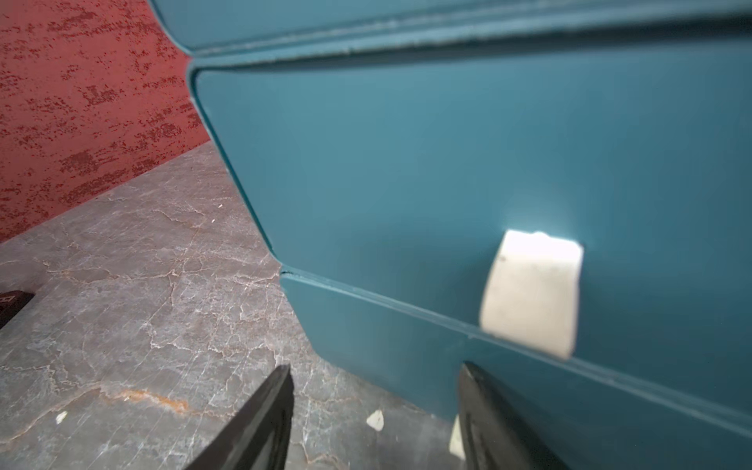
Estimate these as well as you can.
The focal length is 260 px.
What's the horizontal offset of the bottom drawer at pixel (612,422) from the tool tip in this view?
Right: 0.069 metres.
